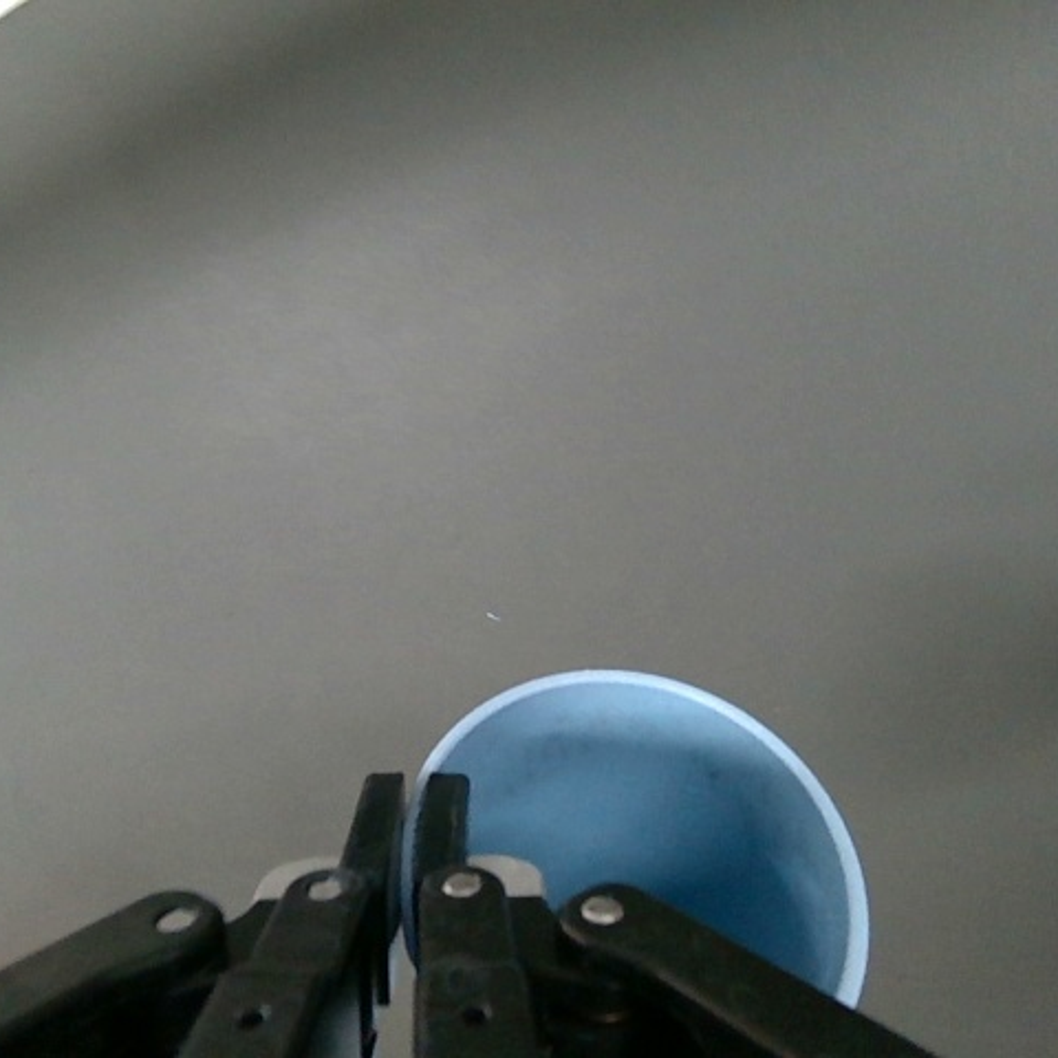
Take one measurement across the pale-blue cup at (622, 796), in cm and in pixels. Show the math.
Real span ≈ 7.7 cm
Edges: (443, 736), (863, 877)
Apparent span = √((863 - 443)² + (877 - 736)²) = 443 px
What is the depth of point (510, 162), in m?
0.48
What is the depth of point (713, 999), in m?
0.09
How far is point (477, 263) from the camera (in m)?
0.50
